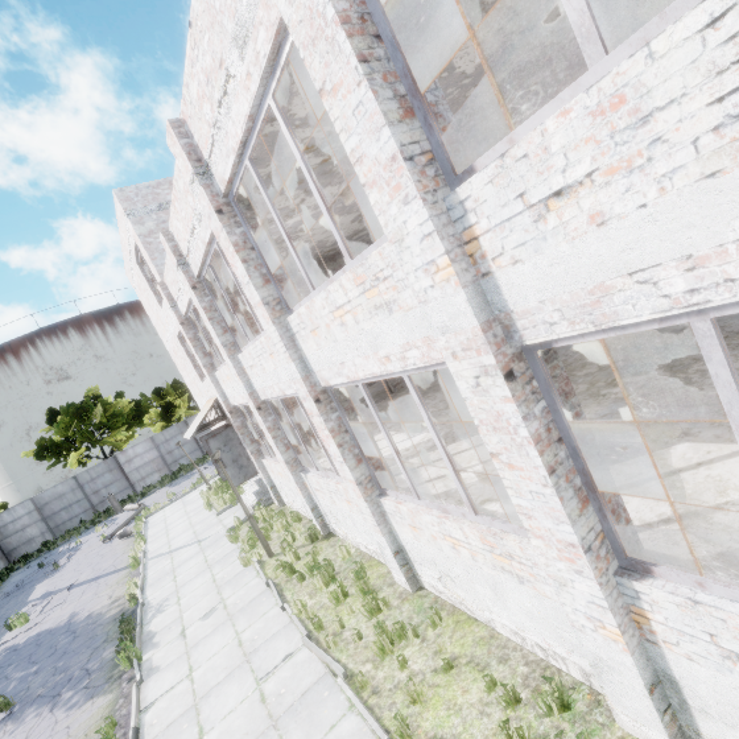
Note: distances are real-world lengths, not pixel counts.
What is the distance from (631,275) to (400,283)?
2184 mm

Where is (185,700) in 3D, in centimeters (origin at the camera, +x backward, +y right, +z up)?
(-814, -337, -608)

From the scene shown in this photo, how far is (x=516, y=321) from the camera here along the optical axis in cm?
320

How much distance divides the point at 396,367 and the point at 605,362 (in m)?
7.76

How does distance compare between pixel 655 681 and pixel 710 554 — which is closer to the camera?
pixel 655 681

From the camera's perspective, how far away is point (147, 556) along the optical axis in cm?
1806

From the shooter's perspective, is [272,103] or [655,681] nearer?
[655,681]

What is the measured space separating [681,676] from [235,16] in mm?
7480

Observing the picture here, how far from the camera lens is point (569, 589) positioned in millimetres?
3901

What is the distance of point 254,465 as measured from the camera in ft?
55.4

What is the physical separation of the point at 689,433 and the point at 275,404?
9.10 meters

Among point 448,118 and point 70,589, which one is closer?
point 448,118

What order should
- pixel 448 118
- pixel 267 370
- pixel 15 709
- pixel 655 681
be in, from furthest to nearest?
pixel 15 709 > pixel 267 370 > pixel 655 681 > pixel 448 118

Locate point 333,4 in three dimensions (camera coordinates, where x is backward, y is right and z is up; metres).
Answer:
(-2.98, -0.26, 2.63)

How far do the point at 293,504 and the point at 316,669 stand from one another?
7.50 metres

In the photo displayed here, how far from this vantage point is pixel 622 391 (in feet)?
27.6

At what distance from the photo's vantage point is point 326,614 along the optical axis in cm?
843

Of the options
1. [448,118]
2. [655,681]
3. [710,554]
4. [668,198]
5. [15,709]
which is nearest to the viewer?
[668,198]

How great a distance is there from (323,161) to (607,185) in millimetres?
7020

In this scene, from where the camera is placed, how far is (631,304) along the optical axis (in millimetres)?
2441

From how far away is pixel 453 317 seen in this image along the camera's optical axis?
11.4ft

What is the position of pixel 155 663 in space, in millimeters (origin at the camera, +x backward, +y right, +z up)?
(-9877, -4764, -6545)

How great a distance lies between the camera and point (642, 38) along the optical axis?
194 centimetres
